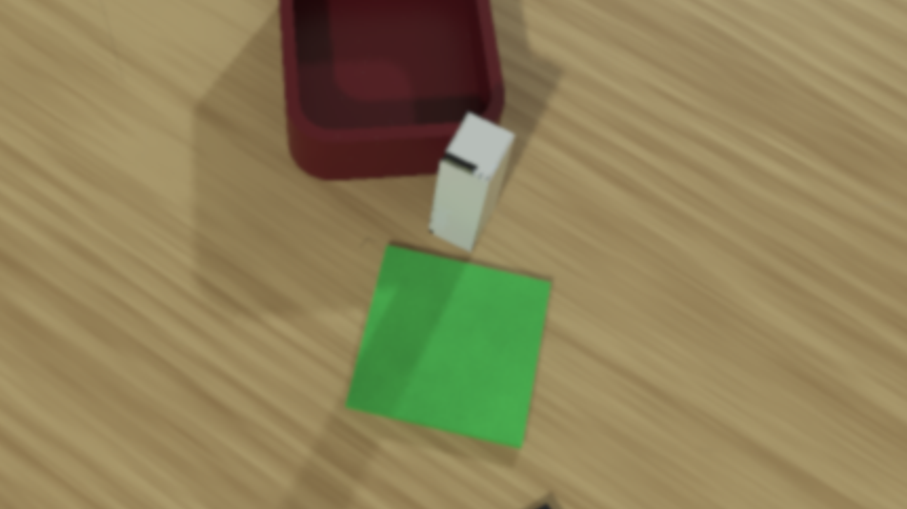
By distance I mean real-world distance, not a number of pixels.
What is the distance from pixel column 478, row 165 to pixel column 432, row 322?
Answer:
6 centimetres
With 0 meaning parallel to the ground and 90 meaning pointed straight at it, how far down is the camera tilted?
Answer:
65°
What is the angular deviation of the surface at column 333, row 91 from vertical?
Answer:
90°
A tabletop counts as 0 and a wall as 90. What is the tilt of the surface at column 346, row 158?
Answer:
90°
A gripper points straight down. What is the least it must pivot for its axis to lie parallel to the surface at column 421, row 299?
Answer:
90°
